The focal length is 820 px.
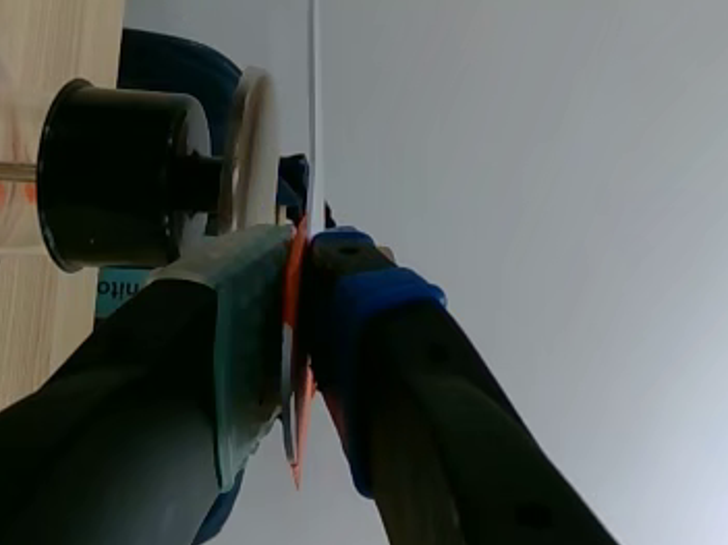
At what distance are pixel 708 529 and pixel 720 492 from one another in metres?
0.126

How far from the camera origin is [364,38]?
992mm

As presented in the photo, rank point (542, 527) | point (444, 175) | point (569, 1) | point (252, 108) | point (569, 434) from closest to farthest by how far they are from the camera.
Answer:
point (542, 527) < point (252, 108) < point (569, 1) < point (444, 175) < point (569, 434)

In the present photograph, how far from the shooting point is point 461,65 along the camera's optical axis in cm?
100.9

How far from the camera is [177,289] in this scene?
0.329 feet

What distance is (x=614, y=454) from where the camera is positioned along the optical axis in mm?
1475

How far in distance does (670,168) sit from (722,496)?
767 mm

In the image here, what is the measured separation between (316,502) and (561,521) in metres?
1.614

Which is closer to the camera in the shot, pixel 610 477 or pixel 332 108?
pixel 332 108

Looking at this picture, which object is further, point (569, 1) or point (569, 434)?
point (569, 434)

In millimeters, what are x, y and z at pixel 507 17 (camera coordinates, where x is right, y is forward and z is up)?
(174, 972, 311)

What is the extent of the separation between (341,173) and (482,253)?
0.244 m

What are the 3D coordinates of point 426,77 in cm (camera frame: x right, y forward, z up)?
(7.9, 102.0, 24.8)

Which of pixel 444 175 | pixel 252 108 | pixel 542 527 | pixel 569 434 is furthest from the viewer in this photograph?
pixel 569 434

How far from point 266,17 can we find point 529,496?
0.977 metres

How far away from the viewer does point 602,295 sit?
4.042 feet

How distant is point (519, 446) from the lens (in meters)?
0.076

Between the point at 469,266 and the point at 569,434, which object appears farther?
the point at 569,434

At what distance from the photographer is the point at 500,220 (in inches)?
45.42

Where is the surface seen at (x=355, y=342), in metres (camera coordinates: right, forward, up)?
(-0.001, 0.102, -0.009)

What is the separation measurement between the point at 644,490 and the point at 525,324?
50.0cm

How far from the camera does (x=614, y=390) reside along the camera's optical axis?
4.476ft

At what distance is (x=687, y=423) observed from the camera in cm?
141.0
